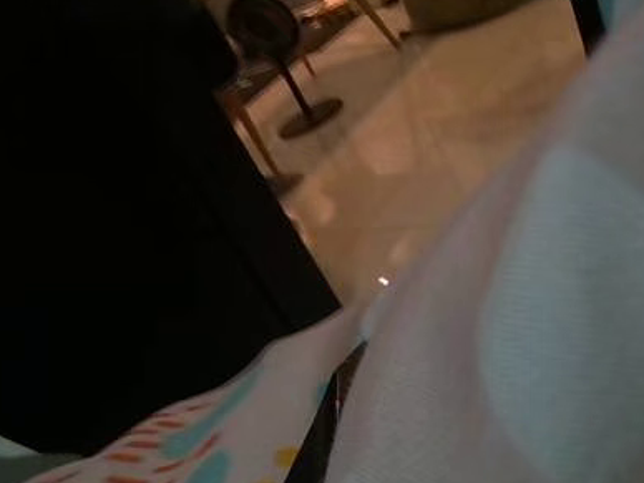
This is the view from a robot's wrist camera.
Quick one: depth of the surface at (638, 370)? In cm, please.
5.4
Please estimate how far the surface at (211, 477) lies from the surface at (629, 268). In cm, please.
8.6
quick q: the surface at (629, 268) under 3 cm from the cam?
No
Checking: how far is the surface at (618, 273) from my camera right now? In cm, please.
5.5
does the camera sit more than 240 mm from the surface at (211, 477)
No
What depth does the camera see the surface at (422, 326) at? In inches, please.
2.5
